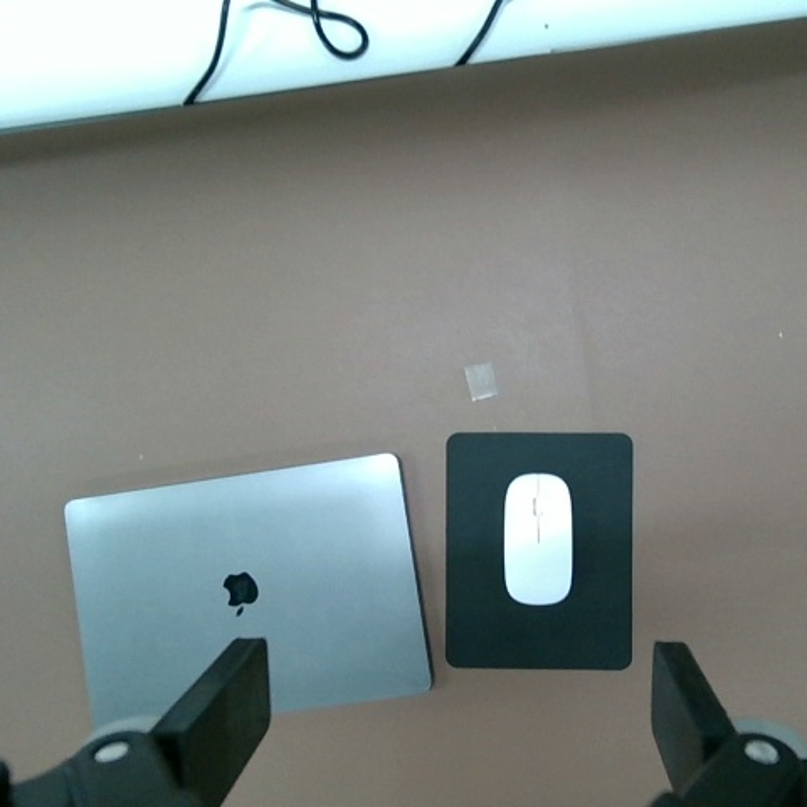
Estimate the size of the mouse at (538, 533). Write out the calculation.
Physical size ≈ 11.4 cm
Edge pixels: (538, 473), (538, 604)
Size in pixels = 604 − 473 = 131 px
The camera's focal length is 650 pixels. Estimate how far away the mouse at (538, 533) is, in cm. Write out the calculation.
Distance = focal length × physical size / size in pixels = 650 × 11.4 / 131 = 56.6 cm
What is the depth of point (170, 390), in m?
0.588
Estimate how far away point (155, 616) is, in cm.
57.3
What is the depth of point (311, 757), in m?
0.577
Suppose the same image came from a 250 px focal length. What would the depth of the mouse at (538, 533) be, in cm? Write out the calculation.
Distance = focal length × physical size / size in pixels = 250 × 11.4 / 131 = 21.8 cm
